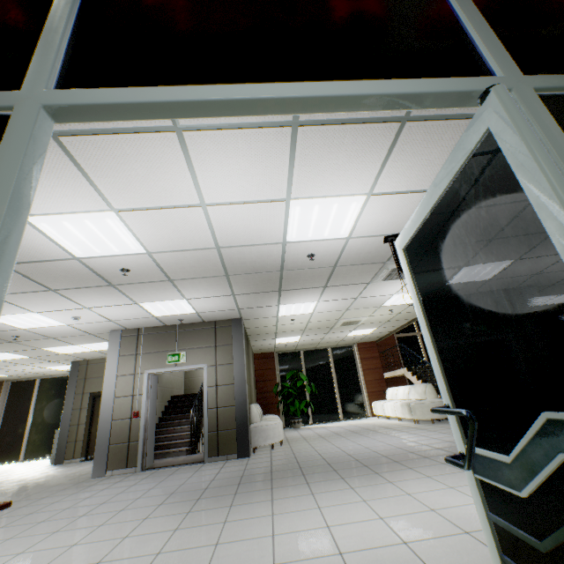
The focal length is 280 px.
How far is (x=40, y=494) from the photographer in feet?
17.0

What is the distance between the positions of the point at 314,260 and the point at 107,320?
514 centimetres

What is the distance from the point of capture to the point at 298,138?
2602 millimetres

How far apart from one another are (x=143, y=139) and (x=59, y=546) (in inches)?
159

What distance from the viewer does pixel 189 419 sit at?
30.3 ft

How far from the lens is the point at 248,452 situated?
645cm

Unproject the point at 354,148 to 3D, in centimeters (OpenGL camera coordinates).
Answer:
(72, 131, -278)

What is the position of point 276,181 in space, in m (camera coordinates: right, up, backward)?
(-0.06, 1.10, -3.07)

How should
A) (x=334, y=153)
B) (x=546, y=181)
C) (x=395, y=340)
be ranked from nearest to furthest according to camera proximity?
(x=546, y=181), (x=334, y=153), (x=395, y=340)

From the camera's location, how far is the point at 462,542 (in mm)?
2061

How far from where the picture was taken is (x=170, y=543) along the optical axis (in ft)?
8.56

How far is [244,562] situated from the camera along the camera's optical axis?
2139 millimetres

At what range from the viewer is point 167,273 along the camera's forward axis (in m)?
4.80

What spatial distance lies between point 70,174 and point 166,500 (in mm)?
4253

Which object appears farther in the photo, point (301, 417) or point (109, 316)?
point (301, 417)

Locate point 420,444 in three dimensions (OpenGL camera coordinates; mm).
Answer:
(2742, -3212, -5570)

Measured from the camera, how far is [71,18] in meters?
1.05

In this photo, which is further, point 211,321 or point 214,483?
point 211,321

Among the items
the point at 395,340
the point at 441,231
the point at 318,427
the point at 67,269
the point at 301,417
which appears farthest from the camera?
the point at 395,340

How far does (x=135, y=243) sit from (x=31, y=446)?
1369cm

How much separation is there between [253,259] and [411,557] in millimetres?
3805

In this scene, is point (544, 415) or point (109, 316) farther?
point (109, 316)

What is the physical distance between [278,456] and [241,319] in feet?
10.9
